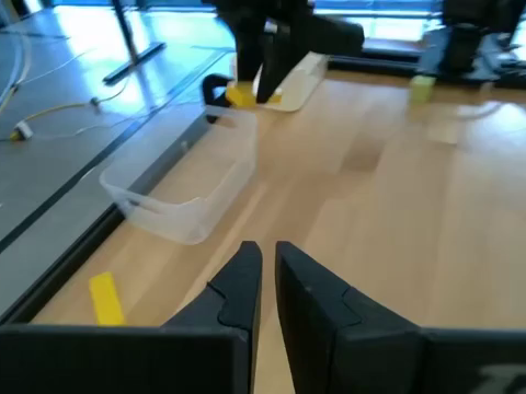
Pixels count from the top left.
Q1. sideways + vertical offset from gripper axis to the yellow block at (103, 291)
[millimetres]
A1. 154mm to the left, 174mm down

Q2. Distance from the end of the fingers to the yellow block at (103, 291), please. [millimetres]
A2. ~333mm

